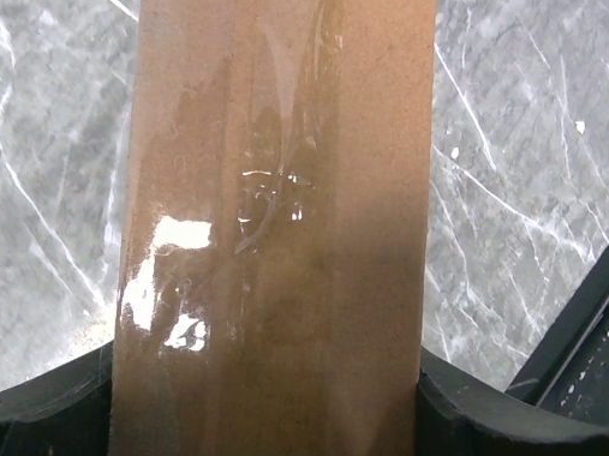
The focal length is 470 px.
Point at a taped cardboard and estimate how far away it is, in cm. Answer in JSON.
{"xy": [266, 364], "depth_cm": 9.7}
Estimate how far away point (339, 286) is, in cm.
9.8
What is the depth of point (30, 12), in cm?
28.4
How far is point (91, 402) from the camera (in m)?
0.086
